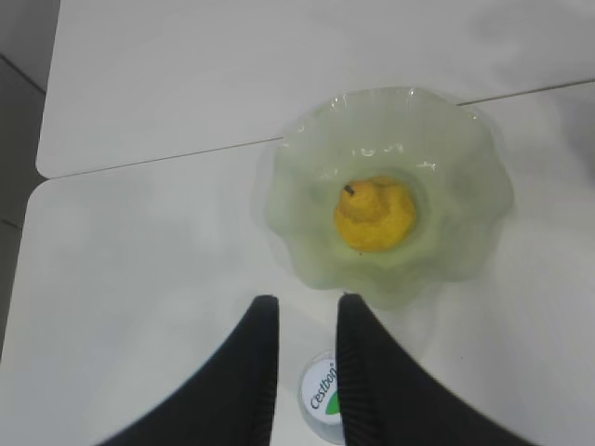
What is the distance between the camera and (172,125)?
55.8 centimetres

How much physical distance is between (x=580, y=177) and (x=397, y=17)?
27.8 centimetres

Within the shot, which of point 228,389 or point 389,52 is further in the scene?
point 389,52

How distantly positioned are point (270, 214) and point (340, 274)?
86 millimetres

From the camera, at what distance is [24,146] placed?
1.187m

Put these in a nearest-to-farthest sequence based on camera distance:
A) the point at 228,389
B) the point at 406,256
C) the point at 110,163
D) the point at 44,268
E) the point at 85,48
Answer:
the point at 228,389 → the point at 406,256 → the point at 44,268 → the point at 110,163 → the point at 85,48

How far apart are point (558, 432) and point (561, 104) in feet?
1.013

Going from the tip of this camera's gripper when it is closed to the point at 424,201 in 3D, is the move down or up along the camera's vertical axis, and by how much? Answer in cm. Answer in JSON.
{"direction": "up", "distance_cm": 3.9}

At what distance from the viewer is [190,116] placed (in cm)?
55.8

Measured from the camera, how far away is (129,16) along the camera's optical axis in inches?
25.61

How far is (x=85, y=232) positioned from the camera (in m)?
0.520

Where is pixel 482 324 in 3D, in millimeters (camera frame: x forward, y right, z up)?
(402, 162, -102)

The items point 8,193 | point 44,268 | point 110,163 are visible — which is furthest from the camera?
point 8,193

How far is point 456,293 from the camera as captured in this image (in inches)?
16.41

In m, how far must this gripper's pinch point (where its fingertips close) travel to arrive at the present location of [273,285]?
0.336

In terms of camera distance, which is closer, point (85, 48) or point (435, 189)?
point (435, 189)

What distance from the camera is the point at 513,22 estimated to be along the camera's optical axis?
1.711ft

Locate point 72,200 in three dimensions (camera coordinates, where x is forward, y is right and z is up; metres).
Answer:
(0.542, -0.266, 0.009)

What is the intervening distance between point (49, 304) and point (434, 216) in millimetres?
412

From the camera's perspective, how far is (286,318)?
1.434ft

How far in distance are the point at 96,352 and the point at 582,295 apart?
1.495 ft

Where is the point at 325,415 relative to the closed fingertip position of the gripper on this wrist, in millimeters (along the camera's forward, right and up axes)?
(114, 12, -74)

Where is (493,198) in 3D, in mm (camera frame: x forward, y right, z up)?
(398, 169, 8)

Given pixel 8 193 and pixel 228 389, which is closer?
pixel 228 389

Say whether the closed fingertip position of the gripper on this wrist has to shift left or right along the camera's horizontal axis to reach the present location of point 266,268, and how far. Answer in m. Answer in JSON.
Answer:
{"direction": "left", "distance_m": 0.034}

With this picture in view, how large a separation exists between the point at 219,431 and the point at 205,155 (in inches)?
19.12

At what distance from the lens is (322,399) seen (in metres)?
0.238
